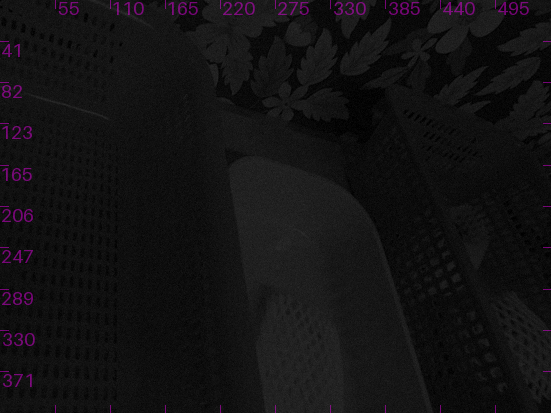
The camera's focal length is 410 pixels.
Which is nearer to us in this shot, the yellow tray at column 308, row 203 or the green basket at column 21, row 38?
the green basket
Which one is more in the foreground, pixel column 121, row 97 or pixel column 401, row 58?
pixel column 121, row 97
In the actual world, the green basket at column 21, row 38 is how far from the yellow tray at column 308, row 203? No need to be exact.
285 mm
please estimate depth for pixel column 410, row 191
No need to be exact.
449 mm
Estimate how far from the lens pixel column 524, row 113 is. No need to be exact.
692 mm
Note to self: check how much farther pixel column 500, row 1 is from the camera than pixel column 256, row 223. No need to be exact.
105 mm
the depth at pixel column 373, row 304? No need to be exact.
383 mm
